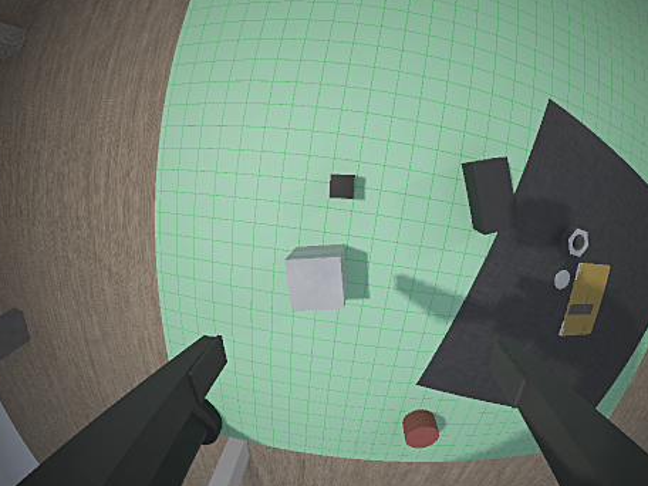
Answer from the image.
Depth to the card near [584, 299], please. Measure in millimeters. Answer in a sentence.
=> The card near [584, 299] has a depth from the camera of 235 millimeters.
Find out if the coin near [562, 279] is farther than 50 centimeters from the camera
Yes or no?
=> no
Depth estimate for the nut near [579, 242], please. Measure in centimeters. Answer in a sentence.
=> The nut near [579, 242] sits 22.0 centimeters from the camera.
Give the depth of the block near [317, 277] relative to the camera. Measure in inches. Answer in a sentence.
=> From the lens, the block near [317, 277] is about 8.7 inches away.
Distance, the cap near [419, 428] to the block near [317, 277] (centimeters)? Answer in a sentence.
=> As the crow flies, the cap near [419, 428] to the block near [317, 277] is 19.8 centimeters.
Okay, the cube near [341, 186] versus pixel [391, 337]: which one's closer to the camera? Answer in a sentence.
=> Comparing the cube near [341, 186] with pixel [391, 337], the nearer to the camera is the cube near [341, 186].
